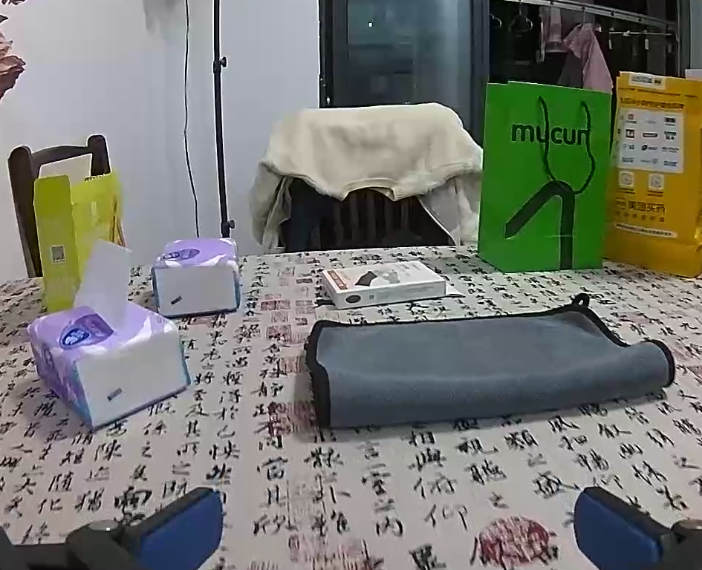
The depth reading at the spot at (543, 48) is 10 ft.
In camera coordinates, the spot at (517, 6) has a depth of 9 ft.
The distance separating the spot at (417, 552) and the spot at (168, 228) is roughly 6 ft.
